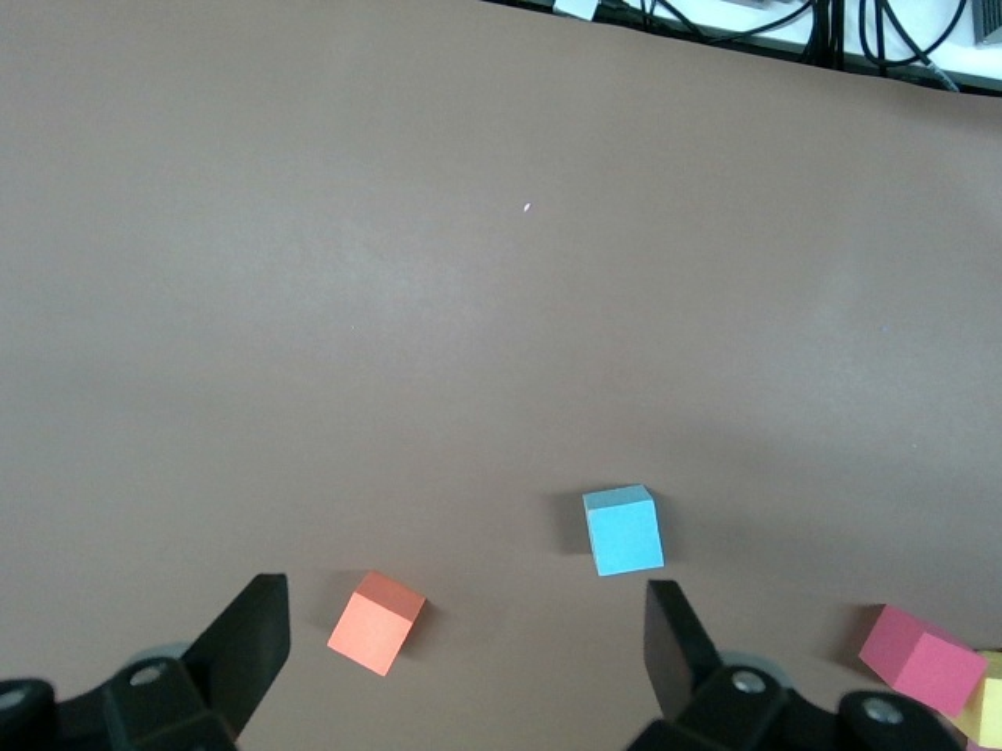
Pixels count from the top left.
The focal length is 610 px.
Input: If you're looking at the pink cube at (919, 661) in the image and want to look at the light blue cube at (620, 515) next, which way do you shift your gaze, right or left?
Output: Left
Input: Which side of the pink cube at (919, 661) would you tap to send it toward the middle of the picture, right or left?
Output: Right
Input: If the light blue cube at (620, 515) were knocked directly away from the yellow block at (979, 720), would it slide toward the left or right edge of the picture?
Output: Left
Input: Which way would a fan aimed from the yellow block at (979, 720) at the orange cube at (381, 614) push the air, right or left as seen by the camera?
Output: Left
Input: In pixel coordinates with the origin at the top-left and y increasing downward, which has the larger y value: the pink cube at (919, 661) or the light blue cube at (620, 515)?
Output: The pink cube
